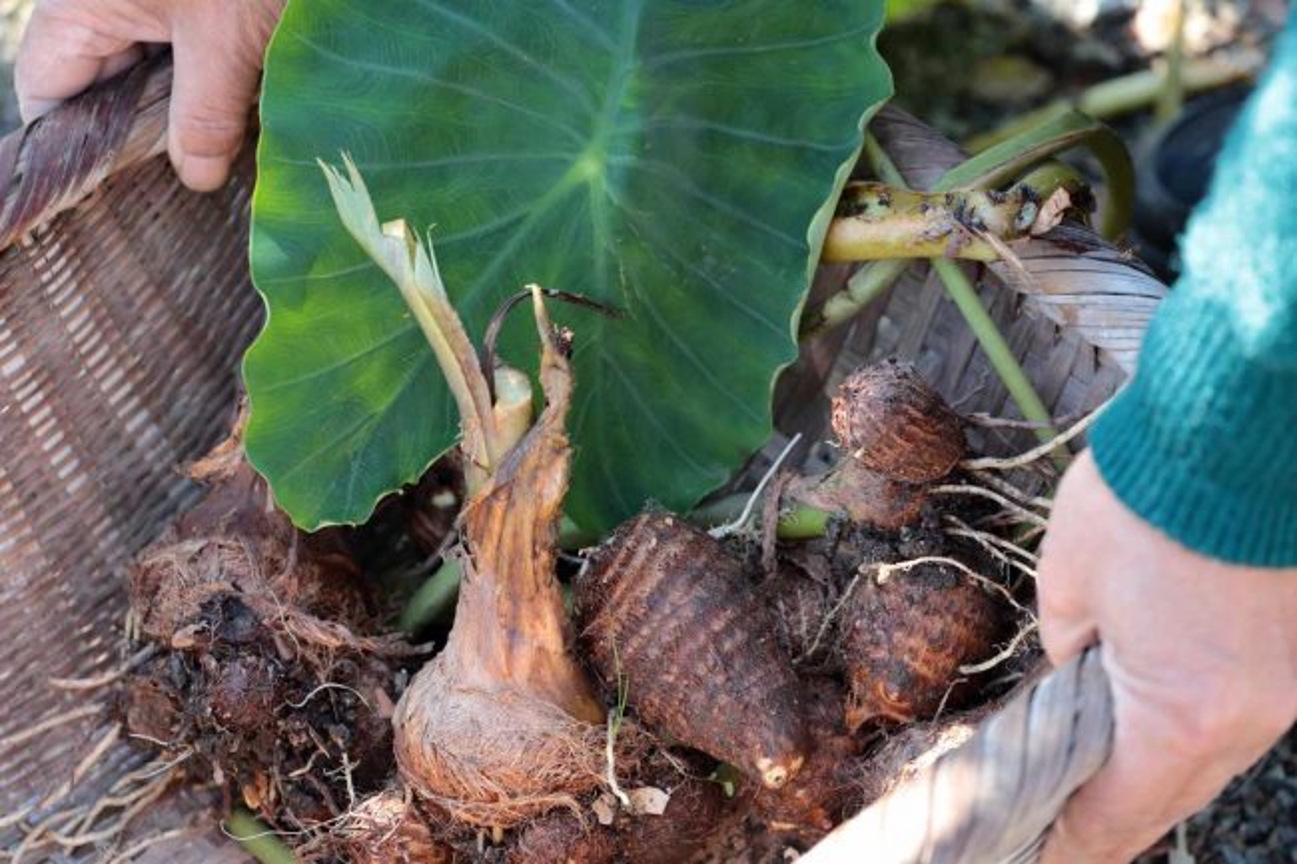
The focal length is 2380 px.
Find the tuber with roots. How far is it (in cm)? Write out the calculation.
Position in the image: (511, 593)
Edges: (350, 162), (523, 821)
Size in the image = √((523 − 350)² + (821 − 162)²) = 681 px
Actual size ≈ 26.0 cm
Distance from the camera = focal length × actual size ÷ size in the image = 2380 × 26.0 ÷ 681 = 90.9 cm
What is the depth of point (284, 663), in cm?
97.1
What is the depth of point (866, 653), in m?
0.91
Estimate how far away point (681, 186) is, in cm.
100.2
